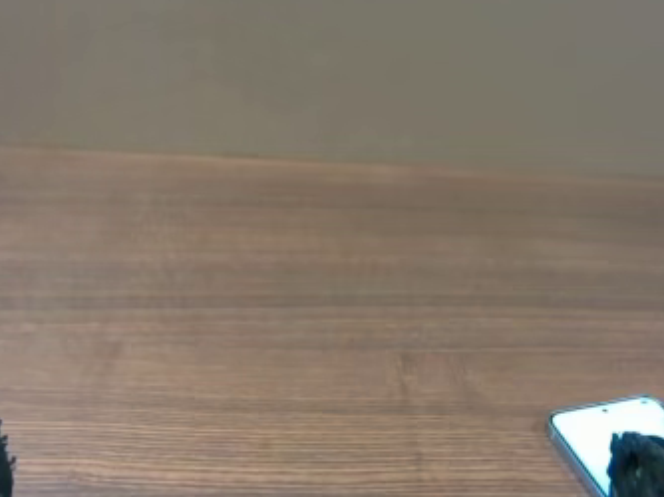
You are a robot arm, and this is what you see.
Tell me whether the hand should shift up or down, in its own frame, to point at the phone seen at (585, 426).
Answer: Down.
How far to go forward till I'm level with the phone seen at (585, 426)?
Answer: ~186 mm.
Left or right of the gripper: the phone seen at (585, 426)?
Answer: Right.
